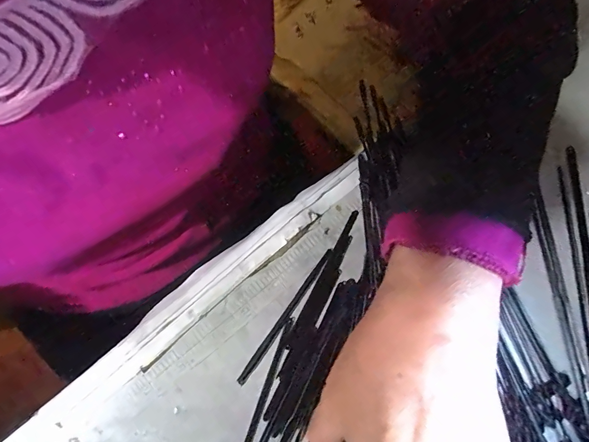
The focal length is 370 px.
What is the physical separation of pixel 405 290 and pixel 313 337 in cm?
9.4

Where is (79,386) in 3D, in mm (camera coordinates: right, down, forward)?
(-131, 101, 224)

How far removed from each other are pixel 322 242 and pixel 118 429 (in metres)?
0.169

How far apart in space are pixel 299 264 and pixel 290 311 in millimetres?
31

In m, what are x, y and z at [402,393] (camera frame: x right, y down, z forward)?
(0.042, 0.068, 0.144)

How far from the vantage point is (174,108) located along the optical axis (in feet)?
0.697

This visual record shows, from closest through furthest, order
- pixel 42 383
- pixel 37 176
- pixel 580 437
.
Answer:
pixel 37 176 < pixel 580 437 < pixel 42 383

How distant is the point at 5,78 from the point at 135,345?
15.7cm

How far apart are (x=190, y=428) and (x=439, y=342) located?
16.2cm

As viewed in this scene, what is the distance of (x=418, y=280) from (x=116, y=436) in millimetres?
199

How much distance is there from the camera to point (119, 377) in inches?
8.84

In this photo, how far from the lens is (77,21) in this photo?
153mm

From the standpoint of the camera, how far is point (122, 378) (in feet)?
0.736

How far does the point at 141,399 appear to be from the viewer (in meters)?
0.223

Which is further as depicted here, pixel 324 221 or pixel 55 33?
pixel 324 221

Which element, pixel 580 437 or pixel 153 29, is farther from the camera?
pixel 580 437

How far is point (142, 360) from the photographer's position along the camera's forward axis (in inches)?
8.92

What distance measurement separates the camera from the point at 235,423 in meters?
0.222

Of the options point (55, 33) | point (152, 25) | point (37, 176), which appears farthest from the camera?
point (37, 176)

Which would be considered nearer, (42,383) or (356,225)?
(356,225)

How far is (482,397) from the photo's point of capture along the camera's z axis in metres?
0.155

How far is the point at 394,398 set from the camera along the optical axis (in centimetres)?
14.6

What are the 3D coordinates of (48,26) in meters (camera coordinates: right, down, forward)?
(-0.100, -0.079, 0.149)
